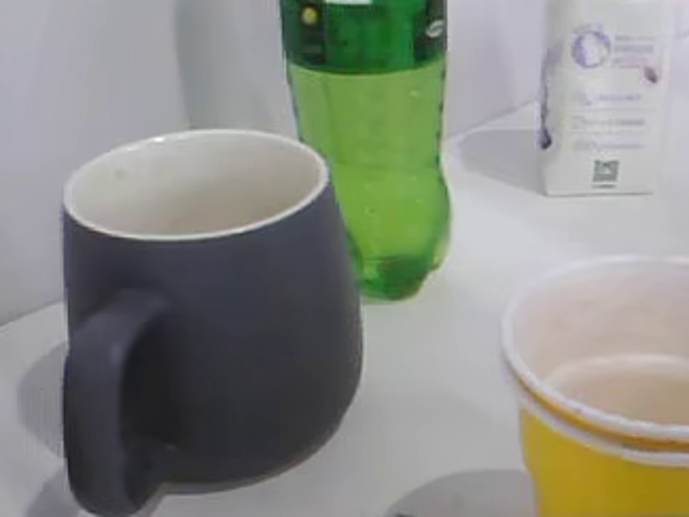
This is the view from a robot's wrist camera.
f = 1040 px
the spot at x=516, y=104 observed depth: 0.606 m
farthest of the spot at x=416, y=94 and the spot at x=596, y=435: The spot at x=416, y=94
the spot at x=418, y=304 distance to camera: 0.414 m
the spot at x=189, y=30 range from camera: 0.446 m
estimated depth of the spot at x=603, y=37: 0.458 m
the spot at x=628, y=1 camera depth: 0.451 m
